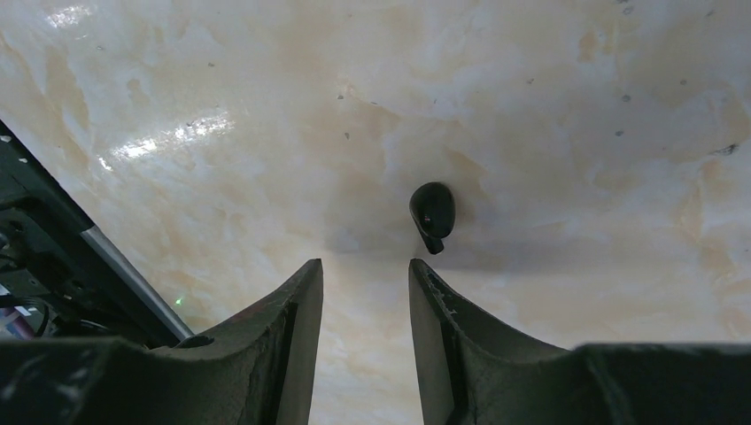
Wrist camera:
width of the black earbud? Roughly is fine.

14 millimetres.

